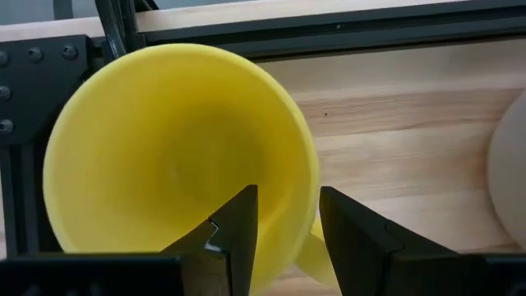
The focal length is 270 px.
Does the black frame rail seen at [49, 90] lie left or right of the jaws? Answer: left
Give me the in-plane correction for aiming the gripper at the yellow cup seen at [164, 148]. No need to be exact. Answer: left by 6 cm, then up by 1 cm
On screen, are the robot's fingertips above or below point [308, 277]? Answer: above
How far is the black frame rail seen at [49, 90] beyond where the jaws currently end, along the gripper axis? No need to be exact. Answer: ~6 cm
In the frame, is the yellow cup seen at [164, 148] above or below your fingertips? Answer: above
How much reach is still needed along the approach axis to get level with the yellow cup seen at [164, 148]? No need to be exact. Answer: ~4 cm
